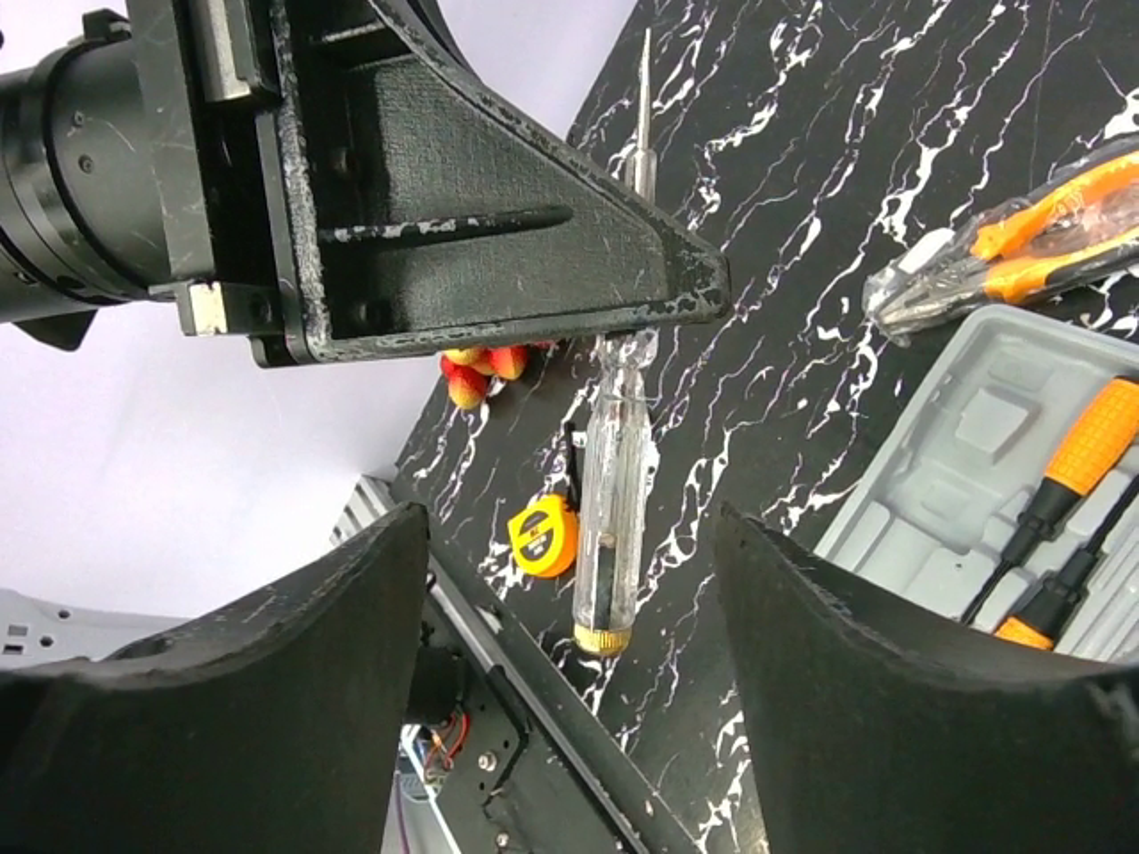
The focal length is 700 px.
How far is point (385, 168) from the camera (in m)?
0.140
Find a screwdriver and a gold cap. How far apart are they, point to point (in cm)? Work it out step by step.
Screwdriver: pixel (1106, 427), depth ~ 30.6 cm
Gold cap: pixel (598, 641), depth ~ 15.5 cm
Offset across the image ~ 23.5 cm
Depth offset = 30.6 - 15.5 = 15.1 cm
Distance = sqrt(offset across the image**2 + depth offset**2) = sqrt(23.5**2 + 15.1**2) = 27.9 cm
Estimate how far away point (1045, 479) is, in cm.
32.0
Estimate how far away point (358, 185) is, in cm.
14.2
